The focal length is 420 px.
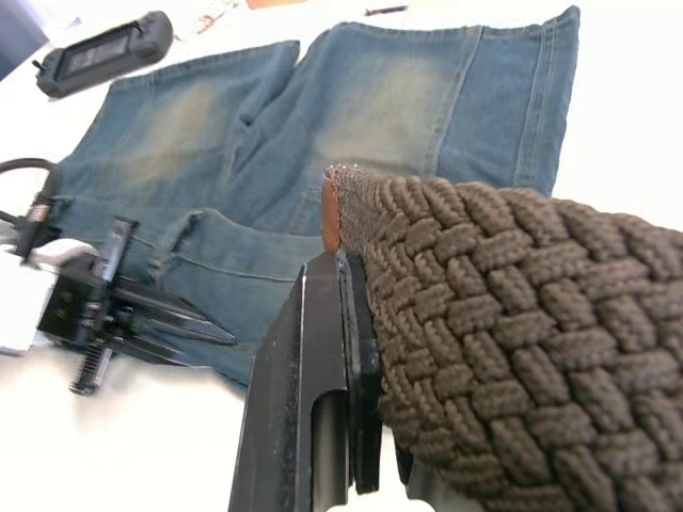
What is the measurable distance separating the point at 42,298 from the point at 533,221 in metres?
0.264

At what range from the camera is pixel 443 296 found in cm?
5.6

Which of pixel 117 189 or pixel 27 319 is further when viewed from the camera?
pixel 117 189

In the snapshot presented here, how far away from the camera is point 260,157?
34.9 cm

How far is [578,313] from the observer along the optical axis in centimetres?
5.2

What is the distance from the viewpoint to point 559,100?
28.7cm

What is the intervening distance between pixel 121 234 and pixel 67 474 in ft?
0.533

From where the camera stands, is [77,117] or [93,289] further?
[77,117]

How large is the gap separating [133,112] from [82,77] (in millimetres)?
143

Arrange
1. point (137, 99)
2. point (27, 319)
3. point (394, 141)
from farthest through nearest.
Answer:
point (137, 99)
point (394, 141)
point (27, 319)

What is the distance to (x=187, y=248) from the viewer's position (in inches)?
11.98

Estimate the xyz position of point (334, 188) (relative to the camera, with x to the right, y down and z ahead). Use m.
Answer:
(-0.001, -0.017, 0.107)

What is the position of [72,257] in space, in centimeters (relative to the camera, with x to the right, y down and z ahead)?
(-15.9, 0.3, 24.6)

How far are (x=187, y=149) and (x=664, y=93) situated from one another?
38.1 centimetres

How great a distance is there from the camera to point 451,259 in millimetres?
56

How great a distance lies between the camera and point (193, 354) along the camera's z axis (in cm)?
26.6

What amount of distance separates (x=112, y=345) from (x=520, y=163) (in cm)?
29.4

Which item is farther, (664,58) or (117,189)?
(117,189)

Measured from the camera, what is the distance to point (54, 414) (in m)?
0.297

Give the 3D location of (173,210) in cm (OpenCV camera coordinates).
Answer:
(-14.1, -3.6, 35.1)

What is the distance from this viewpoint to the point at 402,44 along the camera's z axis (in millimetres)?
379

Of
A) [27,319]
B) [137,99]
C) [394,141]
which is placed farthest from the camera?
[137,99]

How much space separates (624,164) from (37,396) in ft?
1.451
